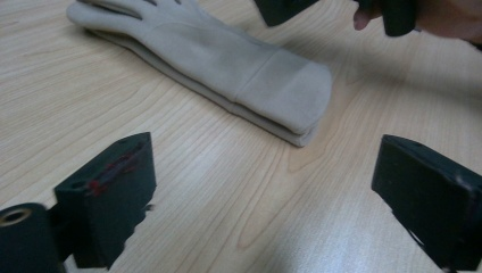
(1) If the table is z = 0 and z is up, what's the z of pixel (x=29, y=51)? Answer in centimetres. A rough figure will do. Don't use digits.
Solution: zero centimetres
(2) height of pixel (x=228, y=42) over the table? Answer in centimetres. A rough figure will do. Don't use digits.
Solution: three centimetres
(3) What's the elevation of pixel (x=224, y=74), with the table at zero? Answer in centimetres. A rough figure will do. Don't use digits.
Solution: two centimetres
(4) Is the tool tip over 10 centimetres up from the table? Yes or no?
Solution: no
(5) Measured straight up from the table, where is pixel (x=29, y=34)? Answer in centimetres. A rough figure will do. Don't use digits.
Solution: zero centimetres
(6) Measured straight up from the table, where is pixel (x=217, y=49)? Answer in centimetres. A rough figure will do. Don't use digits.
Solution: two centimetres
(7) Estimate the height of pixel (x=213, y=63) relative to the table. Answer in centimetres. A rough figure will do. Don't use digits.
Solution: two centimetres
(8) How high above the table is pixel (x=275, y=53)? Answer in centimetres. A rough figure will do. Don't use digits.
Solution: three centimetres
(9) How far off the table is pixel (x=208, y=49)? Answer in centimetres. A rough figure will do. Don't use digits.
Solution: two centimetres
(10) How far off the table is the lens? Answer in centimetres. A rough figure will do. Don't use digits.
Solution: thirteen centimetres
